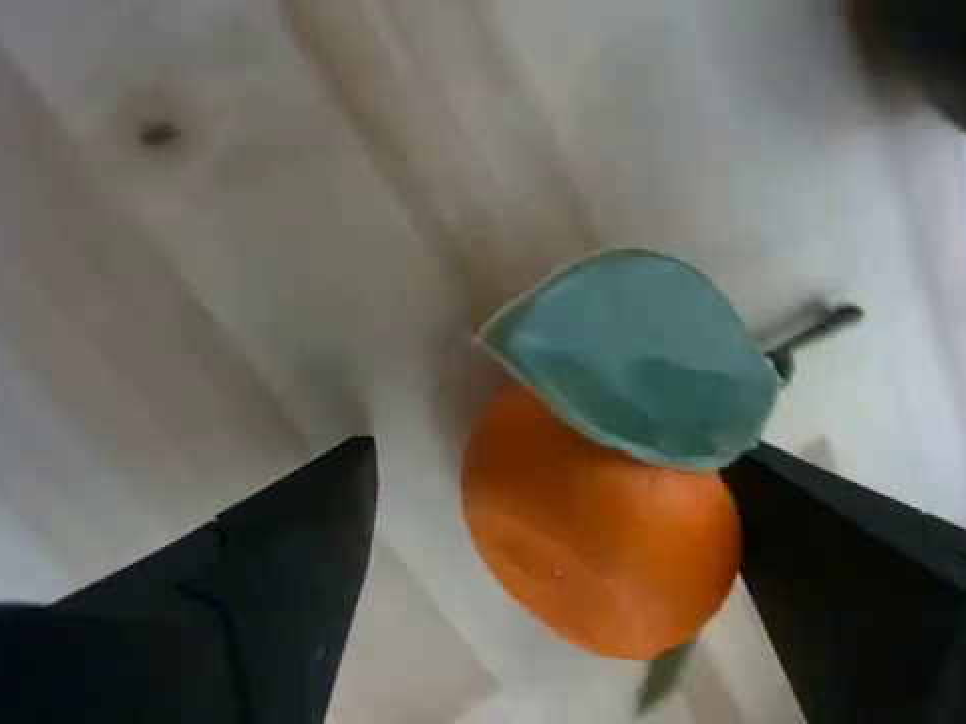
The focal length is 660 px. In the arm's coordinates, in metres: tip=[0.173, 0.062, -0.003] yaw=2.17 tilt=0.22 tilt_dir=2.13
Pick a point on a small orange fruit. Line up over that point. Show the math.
Small orange fruit: pixel (594, 525)
Spot straight below the gripper: (564, 471)
Error right in the picture: about -0.003 m
Error up in the picture: about 0.006 m (measured parallel to the ground, though from here the point appears below the landing spot)
Picture right, in the arm's axes = (cos(yaw), sin(yaw)) = (cos(2.17), sin(2.17)) = (-0.564, 0.826)
Picture up, in the arm's axes = (-sin(yaw), cos(yaw)) = (-0.826, -0.564)
Move = error right * picture right + error up * picture up = -0.003 * (-0.564, 0.826) + 0.006 * (-0.826, -0.564) = (-0.003, -0.006) m
Target = tip + move = (0.173, 0.062) + (-0.003, -0.006) = (0.170, 0.056) m
Distance to move = sqrt((-0.003)^2 + (-0.006)^2) = 0.007 m
Lined up to begin with (within 0.02 m)? 0.007 < 0.02, so yes
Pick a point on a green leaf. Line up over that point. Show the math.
Green leaf: pixel (634, 373)
Spot straight below the gripper: (564, 471)
Error right in the picture: about 0.002 m
Error up in the picture: about 0.025 m
Picture right, in the arm's axes = (cos(yaw), sin(yaw)) = (cos(2.17), sin(2.17)) = (-0.564, 0.826)
Picture up, in the arm's axes = (-sin(yaw), cos(yaw)) = (-0.826, -0.564)
Move = error right * picture right + error up * picture up = 0.002 * (-0.564, 0.826) + 0.025 * (-0.826, -0.564) = (-0.022, -0.012) m
Target = tip + move = (0.173, 0.062) + (-0.022, -0.012) = (0.151, 0.050) m
Distance to move = sqrt((-0.022)^2 + (-0.012)^2) = 0.025 m
Lined up to begin with (within 0.02 m)? 0.025 >= 0.02, so no
